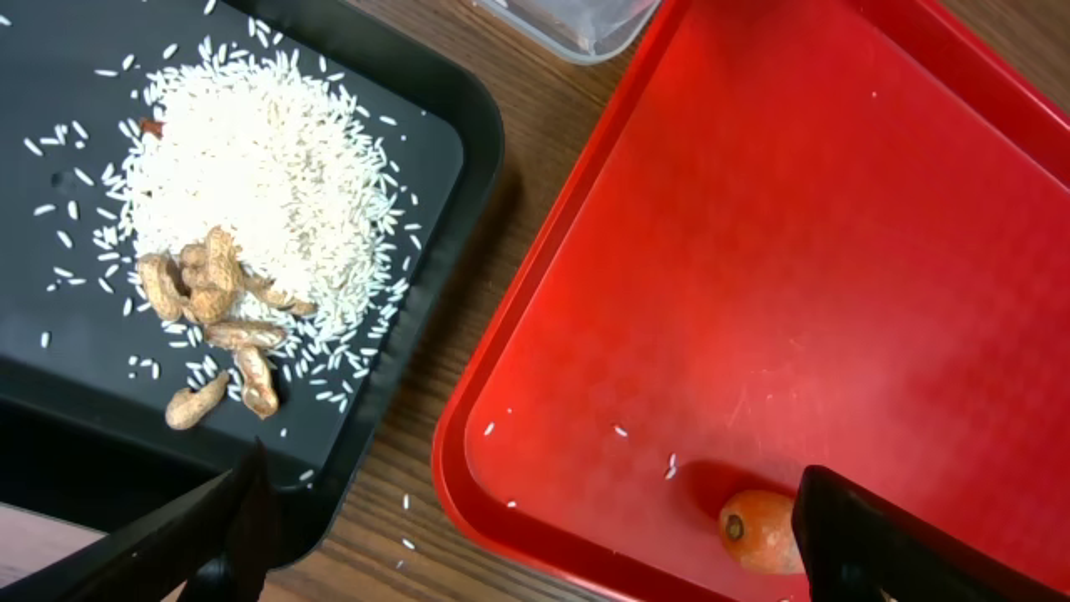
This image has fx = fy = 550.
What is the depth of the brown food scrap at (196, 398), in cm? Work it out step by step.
Physical size ~ 2.8 cm
Endpoints: (168, 424), (226, 373)
Apparent size = sqrt((226 - 168)**2 + (424 - 373)**2) = 77 px
Depth = focal length * physical size / apparent size = 550 * 2.8 / 77 = 20.0 cm
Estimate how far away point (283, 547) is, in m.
0.205
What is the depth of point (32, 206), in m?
0.191
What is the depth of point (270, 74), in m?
0.199
